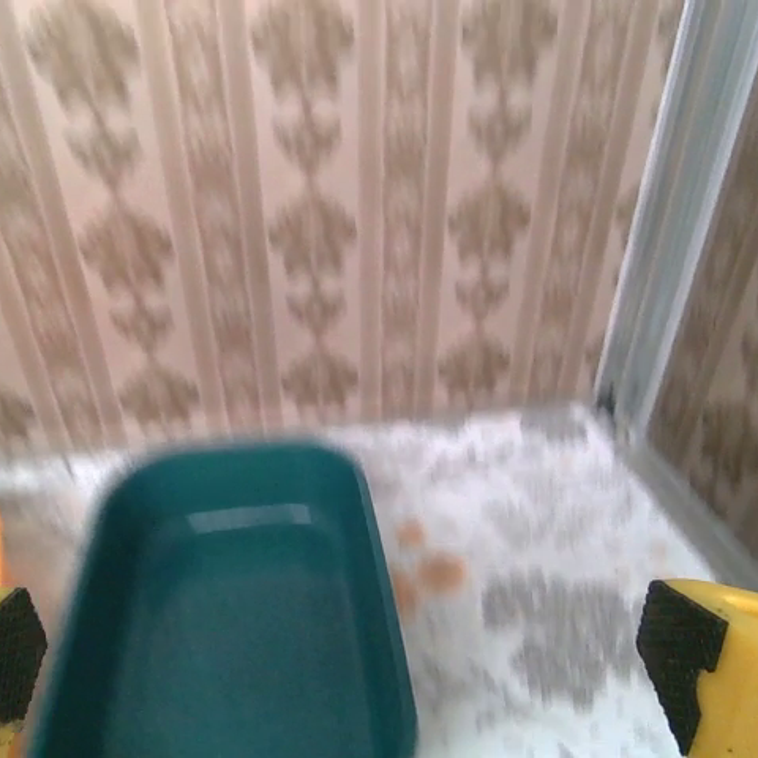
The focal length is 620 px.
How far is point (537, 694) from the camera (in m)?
0.332
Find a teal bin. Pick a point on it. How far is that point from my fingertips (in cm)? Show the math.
Where the fingertips would meet: at (342, 613), depth ≈ 9.3 cm
Teal bin: at (232, 630), depth ≈ 36.6 cm
Ahead = object depth - fingertip depth = 36.6 - 9.3 = 27.3 cm
Right of the fingertips ≈ -6.2 cm
Down from the fingertips ≈ 11.5 cm
Straight-line distance = √(ahead² + right² + down²) = √(27.3² + (-6.2)² + 11.5²) = 30.3 cm
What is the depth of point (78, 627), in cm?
30.7
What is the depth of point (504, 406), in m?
0.585
